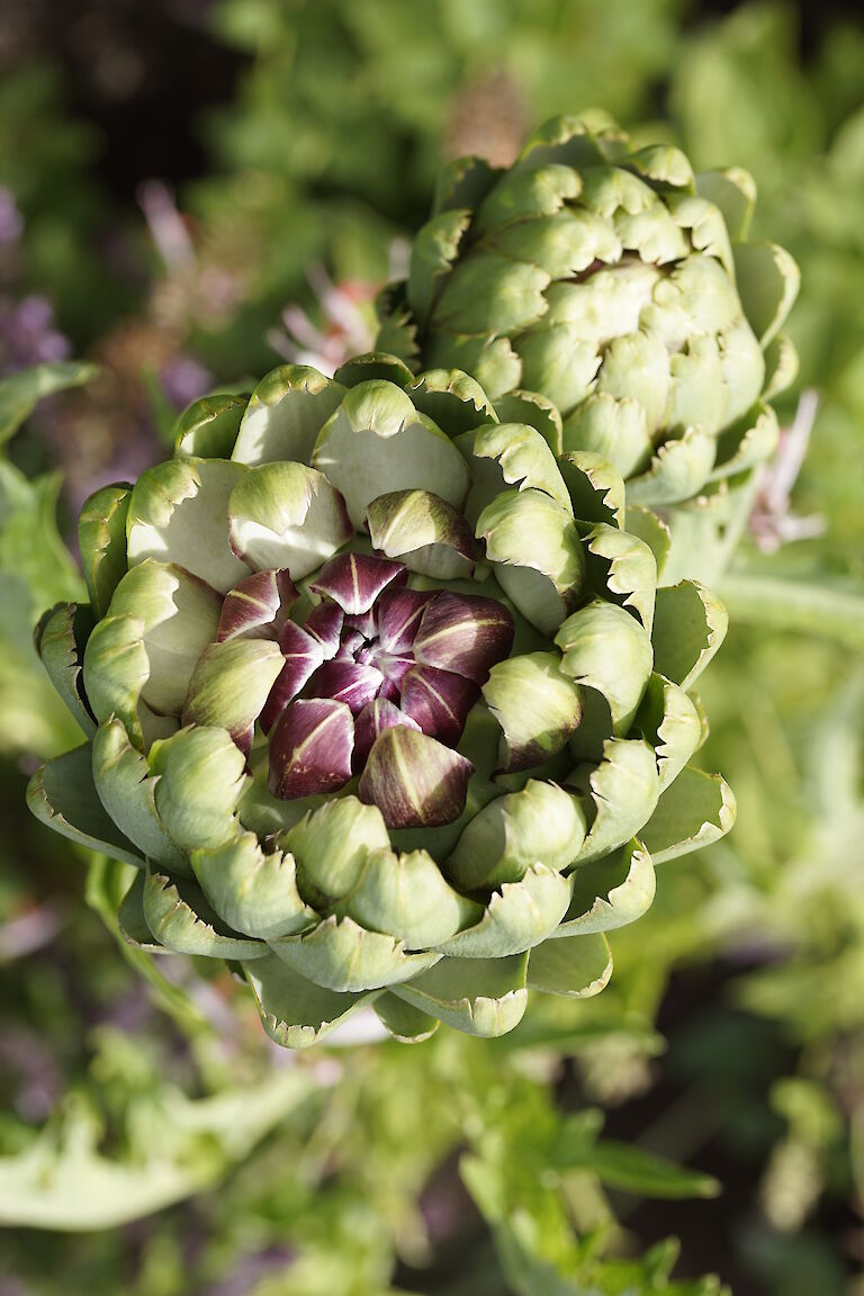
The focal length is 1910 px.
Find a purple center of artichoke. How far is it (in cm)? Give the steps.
Position in the image: (376, 685)
Edge pixels: (366, 556), (389, 826)
Size in pixels = √((389 − 366)² + (826 − 556)²) = 271 px
Real size ≈ 4.3 cm
Distance from the camera = focal length × real size ÷ size in pixels = 1910 × 4.3 ÷ 271 = 30.3 cm
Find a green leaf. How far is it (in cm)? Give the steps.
Position in the image: (639, 1171)
Edge pixels: (567, 1152), (718, 1191)
Size in pixels = √((718 − 567)² + (1191 − 1152)²) = 156 px
Real size ≈ 3.0 cm
Distance from the camera = focal length × real size ÷ size in pixels = 1910 × 3.0 ÷ 156 = 36.7 cm
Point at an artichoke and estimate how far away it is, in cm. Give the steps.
Position in the image: (381, 701)
Edge pixels: (163, 462), (609, 971)
Size in pixels = √((609 − 163)² + (971 − 462)²) = 677 px
Real size ≈ 10.4 cm
Distance from the camera = focal length × real size ÷ size in pixels = 1910 × 10.4 ÷ 677 = 29.3 cm
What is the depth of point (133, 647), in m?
0.285
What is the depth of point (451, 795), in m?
0.293
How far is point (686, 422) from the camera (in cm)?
31.6
